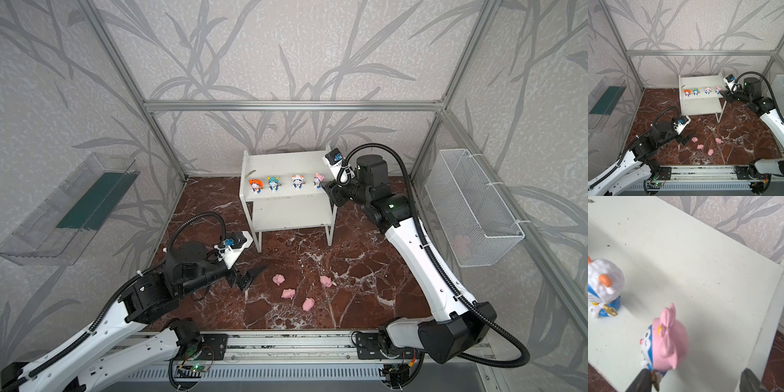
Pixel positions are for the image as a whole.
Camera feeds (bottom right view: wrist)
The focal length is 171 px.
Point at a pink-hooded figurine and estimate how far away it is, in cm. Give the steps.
Location: (665, 344)
Edge pixels: (649, 327), (683, 359)
Size in the image = sqrt((683 - 649)**2 + (359 - 327)**2) = 47 px
True size ~ 2.5 cm
Distance = focal length * true size / size in the image = 171 * 2.5 / 47 = 9.1 cm
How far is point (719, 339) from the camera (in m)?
0.141
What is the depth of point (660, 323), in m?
0.090
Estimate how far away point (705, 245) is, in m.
0.212
